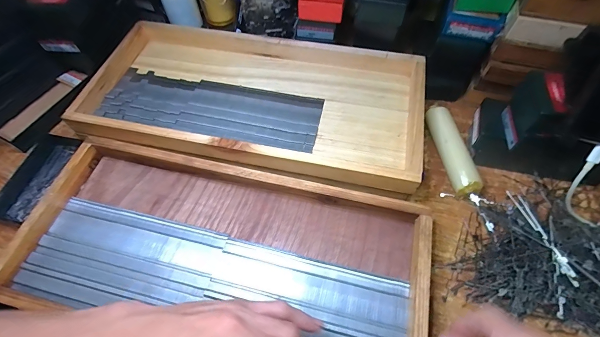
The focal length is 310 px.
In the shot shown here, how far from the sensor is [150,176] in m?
0.407

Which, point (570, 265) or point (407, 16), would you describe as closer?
point (570, 265)

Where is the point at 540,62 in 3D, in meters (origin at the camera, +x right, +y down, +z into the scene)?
(0.281, -0.123, 0.365)

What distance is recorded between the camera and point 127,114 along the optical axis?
0.423 meters

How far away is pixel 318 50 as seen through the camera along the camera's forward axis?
1.471 feet

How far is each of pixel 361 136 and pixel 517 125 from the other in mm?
167

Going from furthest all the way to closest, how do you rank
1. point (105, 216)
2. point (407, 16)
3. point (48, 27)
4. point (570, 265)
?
point (407, 16)
point (48, 27)
point (105, 216)
point (570, 265)

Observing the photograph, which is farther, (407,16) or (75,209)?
(407,16)

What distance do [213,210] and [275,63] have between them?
239 mm

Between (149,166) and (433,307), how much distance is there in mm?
375

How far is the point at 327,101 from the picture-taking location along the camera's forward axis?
42.5 cm

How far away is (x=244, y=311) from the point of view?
0.236 meters

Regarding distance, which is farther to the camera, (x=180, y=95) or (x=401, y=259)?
(x=180, y=95)

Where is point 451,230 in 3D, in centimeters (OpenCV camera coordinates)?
(17.5, 7.2, 36.2)

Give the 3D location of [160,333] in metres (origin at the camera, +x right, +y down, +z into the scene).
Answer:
(-0.098, 0.116, 0.221)

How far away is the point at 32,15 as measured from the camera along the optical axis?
39.7cm

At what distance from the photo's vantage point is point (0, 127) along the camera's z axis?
0.463m

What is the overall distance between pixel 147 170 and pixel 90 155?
0.240ft

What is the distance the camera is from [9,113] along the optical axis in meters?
0.461

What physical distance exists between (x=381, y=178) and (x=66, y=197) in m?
0.375

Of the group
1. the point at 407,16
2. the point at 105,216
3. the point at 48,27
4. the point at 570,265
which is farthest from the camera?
the point at 407,16

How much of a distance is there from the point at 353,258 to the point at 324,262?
3.3cm

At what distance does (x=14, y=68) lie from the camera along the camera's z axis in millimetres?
452
